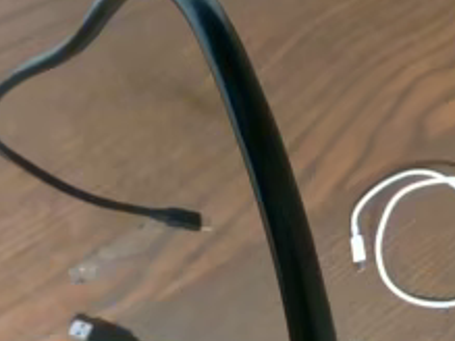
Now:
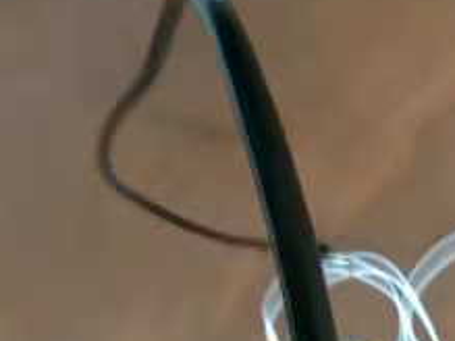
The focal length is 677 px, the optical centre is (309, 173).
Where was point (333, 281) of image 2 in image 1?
[428, 194]
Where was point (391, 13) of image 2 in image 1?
out of view
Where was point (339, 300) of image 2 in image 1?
[431, 214]
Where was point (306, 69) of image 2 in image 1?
out of view
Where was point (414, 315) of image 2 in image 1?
out of view
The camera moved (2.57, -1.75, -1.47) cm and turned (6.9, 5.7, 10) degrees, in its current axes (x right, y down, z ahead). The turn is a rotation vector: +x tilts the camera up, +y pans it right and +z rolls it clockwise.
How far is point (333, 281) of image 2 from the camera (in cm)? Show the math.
Same point in image 1: (428, 194)
Lens distortion: small
With the camera's turn undone = (428, 194) rotated by (-6.9, -5.7, -10) degrees = (369, 260)
Parallax in x = 369 − 333 = 36 px
Pixels from centre = 369 − 309 = 60 px
Depth = (focal length × move right − pixels from centre × move ahead) / parallax = (677 × 2.57 − 60 × (-1.47)) / 36 = (1739.89 − (-88.2)) / 36 = 1828.09 / 36 = 50.8 cm
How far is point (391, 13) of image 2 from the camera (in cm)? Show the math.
Same point in image 1: out of view, so can't triangulate
Depth ≈ 58.5 cm
